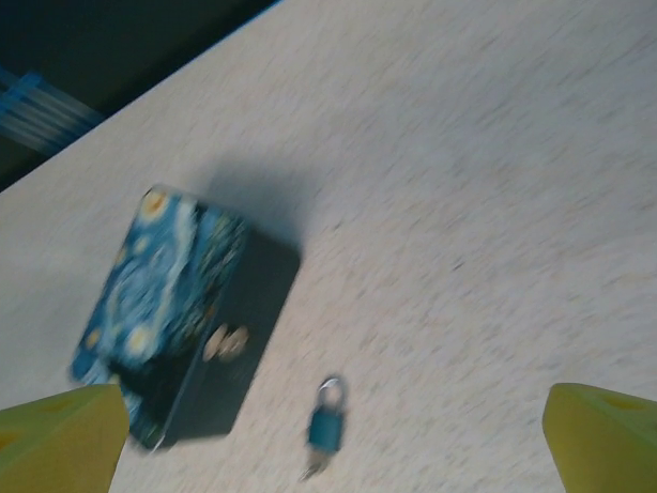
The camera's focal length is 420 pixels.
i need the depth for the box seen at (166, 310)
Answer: 304 millimetres
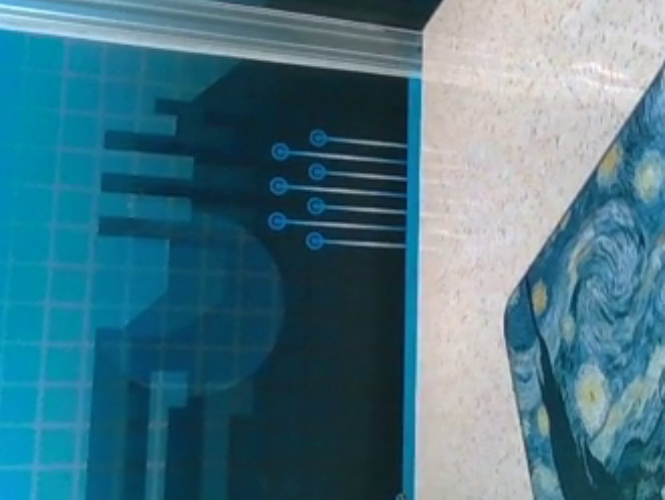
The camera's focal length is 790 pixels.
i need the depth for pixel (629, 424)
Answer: 229 millimetres
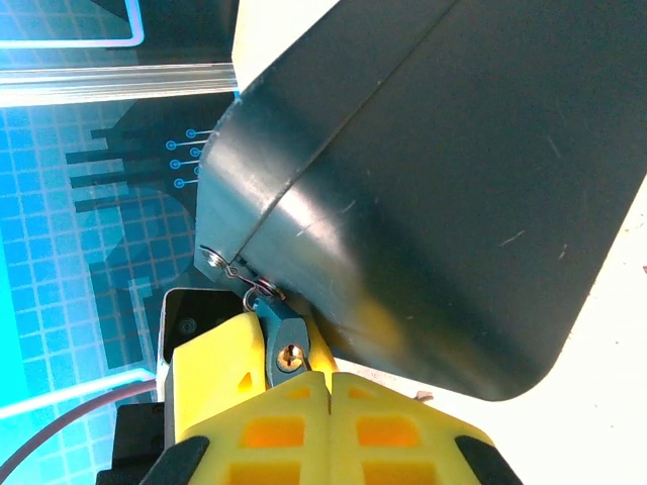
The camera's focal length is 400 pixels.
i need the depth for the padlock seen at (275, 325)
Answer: 112 millimetres
